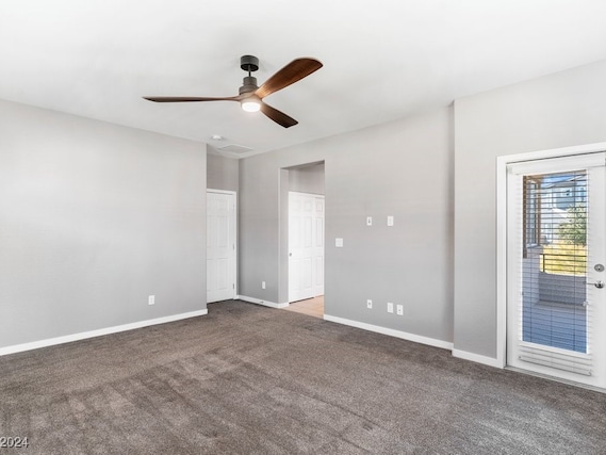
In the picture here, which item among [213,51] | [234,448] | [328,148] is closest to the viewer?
[234,448]

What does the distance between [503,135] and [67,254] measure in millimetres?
4935

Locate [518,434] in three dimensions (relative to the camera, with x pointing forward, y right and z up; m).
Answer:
(2.17, 1.42, -1.36)

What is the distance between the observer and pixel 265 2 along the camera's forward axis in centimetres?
206

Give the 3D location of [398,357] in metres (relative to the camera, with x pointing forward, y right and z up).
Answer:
(3.47, 1.01, -1.36)

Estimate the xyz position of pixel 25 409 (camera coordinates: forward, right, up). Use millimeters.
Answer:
(2493, -2047, -1342)

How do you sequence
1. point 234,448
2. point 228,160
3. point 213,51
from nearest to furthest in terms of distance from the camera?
point 234,448 < point 213,51 < point 228,160

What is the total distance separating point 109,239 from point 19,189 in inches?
40.9

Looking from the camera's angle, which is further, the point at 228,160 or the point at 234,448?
the point at 228,160

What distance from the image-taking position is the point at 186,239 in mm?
5080

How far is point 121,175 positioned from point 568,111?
16.2ft

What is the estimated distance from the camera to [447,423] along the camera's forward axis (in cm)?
230

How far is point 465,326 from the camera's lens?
3419 millimetres

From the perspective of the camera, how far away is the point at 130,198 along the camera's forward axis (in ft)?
14.8

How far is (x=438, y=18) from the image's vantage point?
7.14ft

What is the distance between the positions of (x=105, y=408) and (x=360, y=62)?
132 inches

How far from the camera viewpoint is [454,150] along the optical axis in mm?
3598

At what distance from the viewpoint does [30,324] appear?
3733 mm

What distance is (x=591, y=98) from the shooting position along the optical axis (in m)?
2.74

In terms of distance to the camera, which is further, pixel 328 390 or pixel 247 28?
pixel 328 390

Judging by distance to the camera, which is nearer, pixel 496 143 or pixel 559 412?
pixel 559 412

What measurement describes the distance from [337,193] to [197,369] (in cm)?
288

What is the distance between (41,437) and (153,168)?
3381 mm
